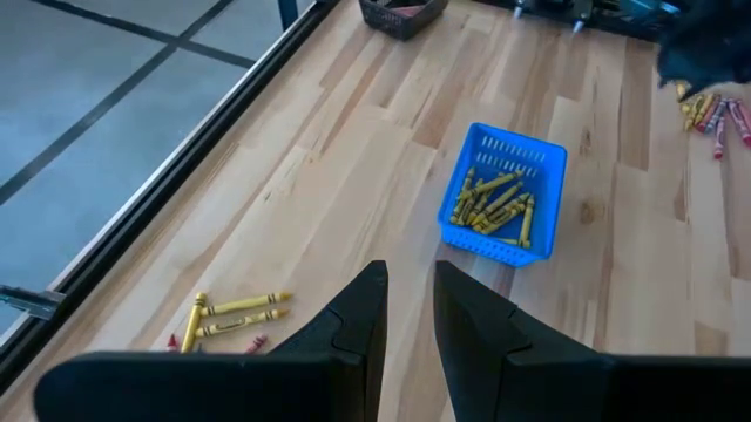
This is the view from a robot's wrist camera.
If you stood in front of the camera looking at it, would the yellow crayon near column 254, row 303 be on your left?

No.

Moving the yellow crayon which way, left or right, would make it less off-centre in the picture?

Right.

